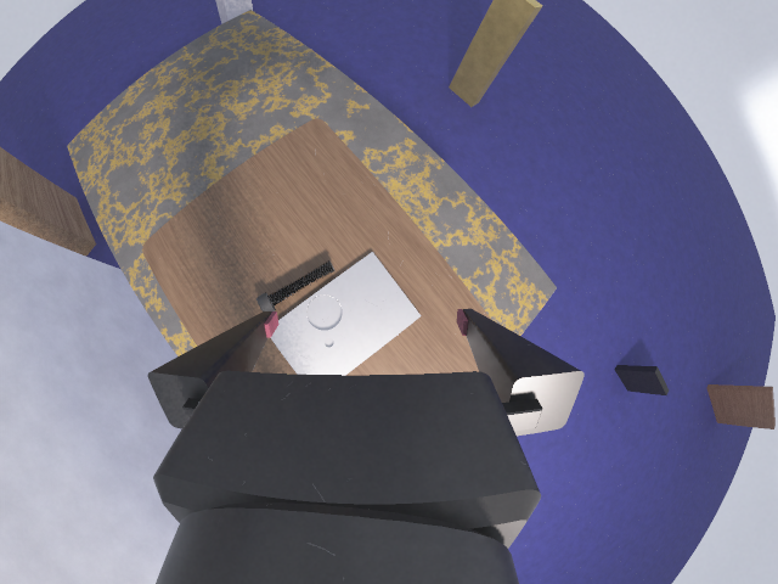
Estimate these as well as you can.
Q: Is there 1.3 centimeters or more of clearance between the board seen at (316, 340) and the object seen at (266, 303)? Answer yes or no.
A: No
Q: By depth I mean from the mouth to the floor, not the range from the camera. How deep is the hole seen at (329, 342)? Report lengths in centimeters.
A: 0.4
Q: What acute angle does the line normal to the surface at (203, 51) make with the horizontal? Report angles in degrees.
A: 90
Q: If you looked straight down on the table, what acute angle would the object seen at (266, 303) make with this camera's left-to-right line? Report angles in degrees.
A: 31
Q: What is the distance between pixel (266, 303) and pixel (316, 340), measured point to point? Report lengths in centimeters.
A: 9.1
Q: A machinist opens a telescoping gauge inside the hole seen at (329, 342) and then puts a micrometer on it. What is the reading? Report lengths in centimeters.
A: 1.4
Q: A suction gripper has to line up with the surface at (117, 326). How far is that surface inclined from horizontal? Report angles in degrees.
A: 90
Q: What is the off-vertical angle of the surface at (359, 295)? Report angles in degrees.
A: 90
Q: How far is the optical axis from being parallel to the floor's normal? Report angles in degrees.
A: 12
